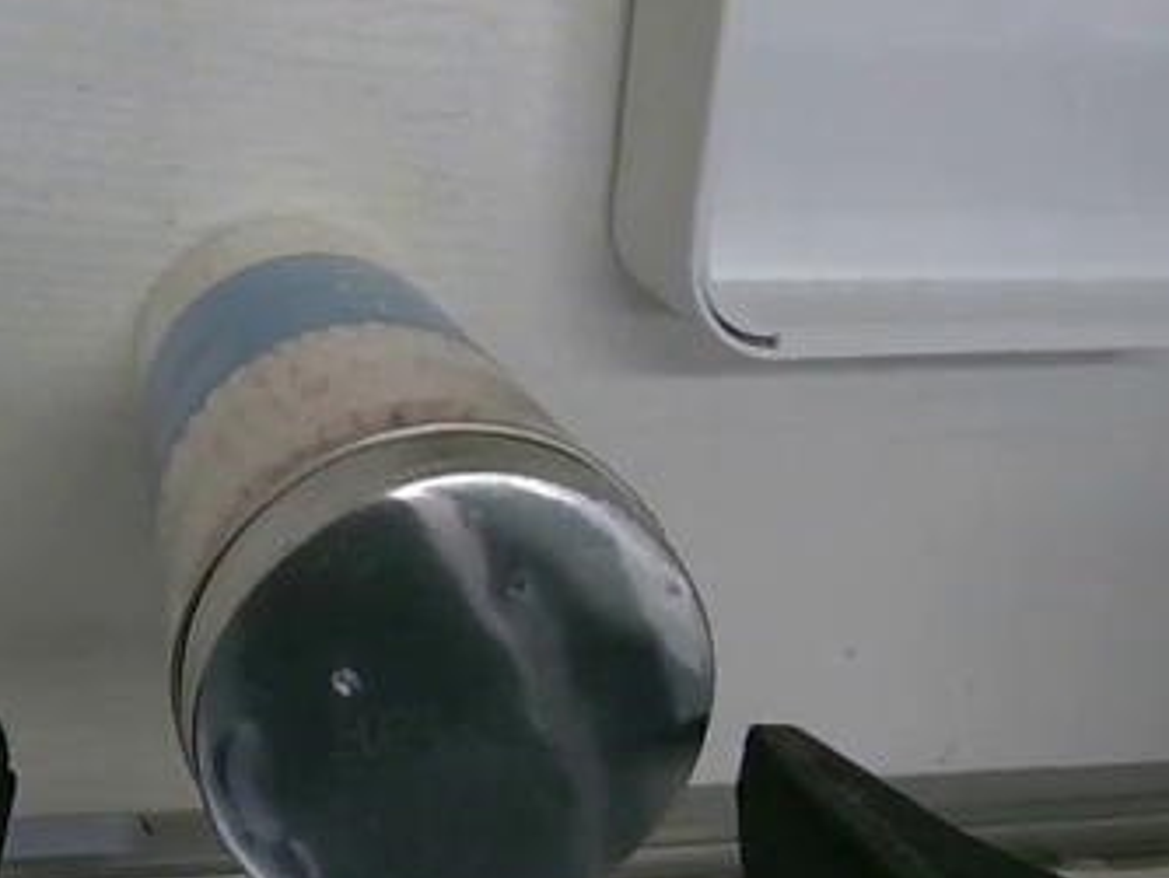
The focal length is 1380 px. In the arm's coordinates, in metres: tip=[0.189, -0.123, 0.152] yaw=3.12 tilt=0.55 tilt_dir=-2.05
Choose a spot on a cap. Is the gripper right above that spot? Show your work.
Cap: pixel (442, 673)
Spot straight below the gripper: (365, 751)
Error right in the image ≈ 0.007 m
Error up in the image ≈ 0.011 m
Image right, in the arm's axes = (cos(yaw), sin(yaw)) = (cos(3.12), sin(3.12)) = (-1.000, 0.022)
Image up, in the arm's axes = (-sin(yaw), cos(yaw)) = (-0.022, -1.000)
Move = error right × image right + error up × image up = 0.007 × (-1.000, 0.022) + 0.011 × (-0.022, -1.000) = (-0.007, -0.011) m
New position = tip + move = (0.189, -0.123) + (-0.007, -0.011) = (0.182, -0.134) m
Length of the move = √((-0.007)² + (-0.011)²) = 0.013 m
Lined up (within 0.02 m)? 0.013 < 0.02, so yes
